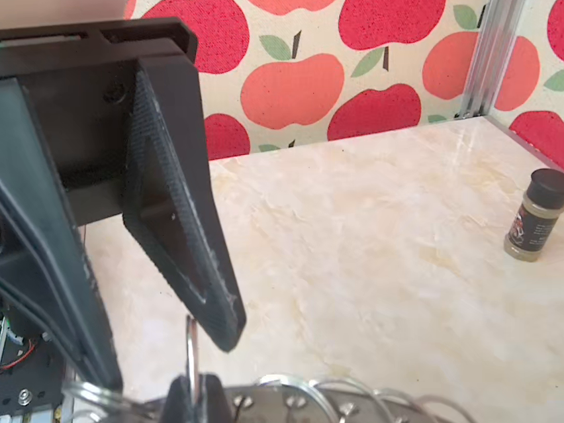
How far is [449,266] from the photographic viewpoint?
612 millimetres

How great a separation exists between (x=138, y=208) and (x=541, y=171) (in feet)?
1.793

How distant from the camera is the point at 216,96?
0.745 metres

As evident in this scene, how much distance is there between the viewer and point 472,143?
0.810 m

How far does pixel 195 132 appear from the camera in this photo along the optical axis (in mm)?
129

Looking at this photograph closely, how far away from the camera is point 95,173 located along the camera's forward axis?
153 mm

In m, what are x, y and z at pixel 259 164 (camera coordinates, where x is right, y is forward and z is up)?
(-0.041, 0.744, 0.076)

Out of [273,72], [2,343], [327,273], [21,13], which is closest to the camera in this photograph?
[21,13]

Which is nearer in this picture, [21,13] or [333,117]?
[21,13]

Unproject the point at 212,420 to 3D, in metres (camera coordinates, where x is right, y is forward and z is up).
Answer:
(-0.013, 0.082, -0.033)

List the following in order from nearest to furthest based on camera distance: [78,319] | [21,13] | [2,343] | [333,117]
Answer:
[78,319] < [21,13] < [2,343] < [333,117]

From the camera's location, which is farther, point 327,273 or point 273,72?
point 273,72

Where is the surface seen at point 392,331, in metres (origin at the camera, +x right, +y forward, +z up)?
(0.113, 0.539, -0.117)

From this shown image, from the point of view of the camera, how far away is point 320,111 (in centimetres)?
83.5

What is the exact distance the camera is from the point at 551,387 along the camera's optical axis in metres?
0.511

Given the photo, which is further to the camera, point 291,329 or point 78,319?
point 291,329

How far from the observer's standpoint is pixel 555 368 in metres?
0.527

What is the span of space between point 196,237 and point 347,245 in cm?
52.0

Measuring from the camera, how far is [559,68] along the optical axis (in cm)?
76.4

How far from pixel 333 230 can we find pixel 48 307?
1.787ft

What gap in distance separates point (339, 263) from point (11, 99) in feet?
1.726

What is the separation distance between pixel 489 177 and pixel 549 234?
11.5 centimetres

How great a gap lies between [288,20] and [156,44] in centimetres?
61.0
